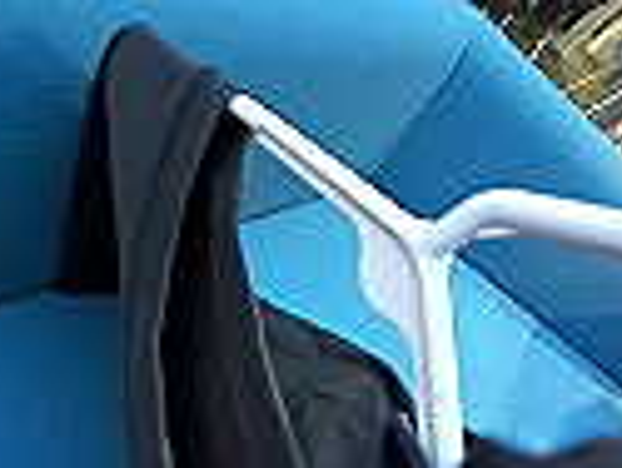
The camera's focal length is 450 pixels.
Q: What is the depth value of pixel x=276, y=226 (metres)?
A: 0.635 meters.
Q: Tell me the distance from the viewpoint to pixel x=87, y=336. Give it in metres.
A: 0.404 meters.
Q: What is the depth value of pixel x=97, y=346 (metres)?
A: 0.405 meters.
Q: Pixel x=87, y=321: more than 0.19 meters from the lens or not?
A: Yep.
